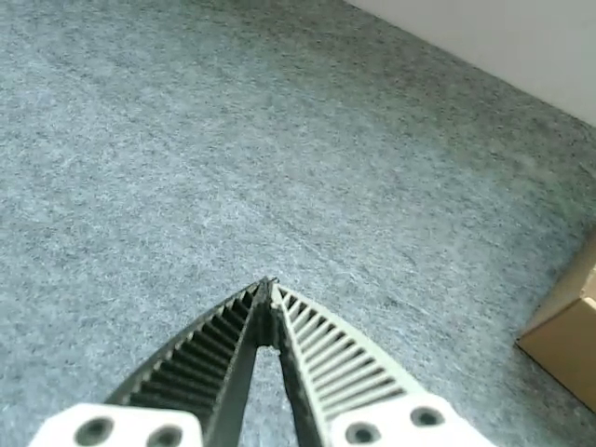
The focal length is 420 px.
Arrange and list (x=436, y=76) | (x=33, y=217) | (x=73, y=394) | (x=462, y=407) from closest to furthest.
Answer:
(x=73, y=394), (x=462, y=407), (x=33, y=217), (x=436, y=76)

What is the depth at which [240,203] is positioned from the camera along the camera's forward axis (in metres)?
0.252

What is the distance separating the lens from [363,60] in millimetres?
377

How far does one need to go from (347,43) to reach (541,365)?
0.307m

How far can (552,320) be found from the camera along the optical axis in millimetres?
200

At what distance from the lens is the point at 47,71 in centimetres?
29.3

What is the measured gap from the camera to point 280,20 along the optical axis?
39.4 cm

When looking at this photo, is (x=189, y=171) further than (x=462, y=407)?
Yes

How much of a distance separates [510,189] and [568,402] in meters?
0.149

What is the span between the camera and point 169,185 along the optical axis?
0.250m

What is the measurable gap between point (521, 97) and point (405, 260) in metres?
0.241

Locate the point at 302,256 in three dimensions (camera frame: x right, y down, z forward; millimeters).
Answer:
(2, 18, 236)

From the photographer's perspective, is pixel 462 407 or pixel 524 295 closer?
pixel 462 407

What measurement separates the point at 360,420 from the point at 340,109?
0.285 meters

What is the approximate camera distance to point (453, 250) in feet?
0.848

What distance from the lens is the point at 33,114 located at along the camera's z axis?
0.267m

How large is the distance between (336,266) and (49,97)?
0.219 metres

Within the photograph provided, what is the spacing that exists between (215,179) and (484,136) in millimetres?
220

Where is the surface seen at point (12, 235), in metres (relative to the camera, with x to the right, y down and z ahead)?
(-0.144, 0.005, 0.213)

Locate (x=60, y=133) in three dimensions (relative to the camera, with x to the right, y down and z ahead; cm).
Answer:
(-14.7, -5.6, 26.1)

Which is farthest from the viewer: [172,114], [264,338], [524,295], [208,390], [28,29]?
[28,29]

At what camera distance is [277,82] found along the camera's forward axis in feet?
1.096
